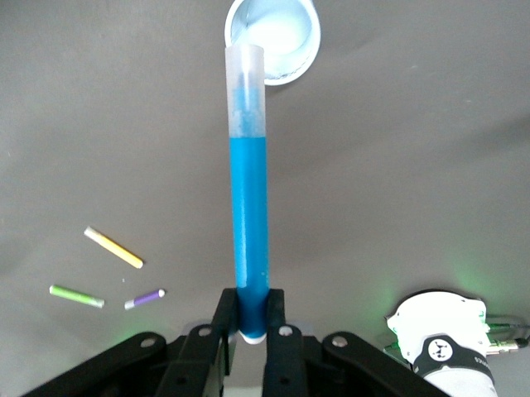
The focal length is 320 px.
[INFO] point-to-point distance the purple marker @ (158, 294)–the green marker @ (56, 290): 28.1 cm.
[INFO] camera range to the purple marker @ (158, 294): 74.5 cm.
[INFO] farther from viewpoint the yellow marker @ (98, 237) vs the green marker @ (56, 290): The green marker.
